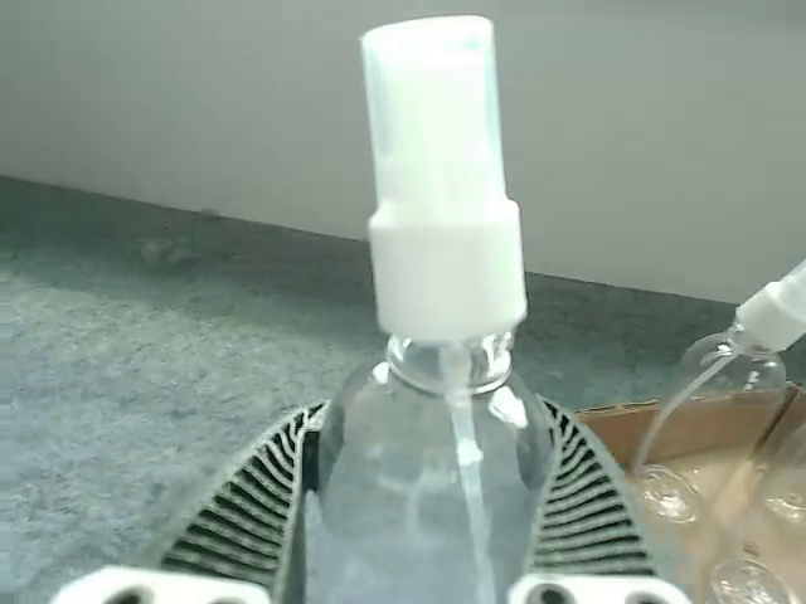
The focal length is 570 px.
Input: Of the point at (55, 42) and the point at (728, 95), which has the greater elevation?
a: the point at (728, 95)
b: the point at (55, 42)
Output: a
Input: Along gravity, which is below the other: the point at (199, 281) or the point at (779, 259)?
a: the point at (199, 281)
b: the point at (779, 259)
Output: a
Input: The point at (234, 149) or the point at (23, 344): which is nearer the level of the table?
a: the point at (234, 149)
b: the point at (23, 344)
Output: b
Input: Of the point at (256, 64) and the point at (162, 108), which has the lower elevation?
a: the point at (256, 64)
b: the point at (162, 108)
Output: b
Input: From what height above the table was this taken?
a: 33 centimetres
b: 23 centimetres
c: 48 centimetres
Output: b
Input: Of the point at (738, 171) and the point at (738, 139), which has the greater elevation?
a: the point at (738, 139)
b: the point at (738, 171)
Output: a
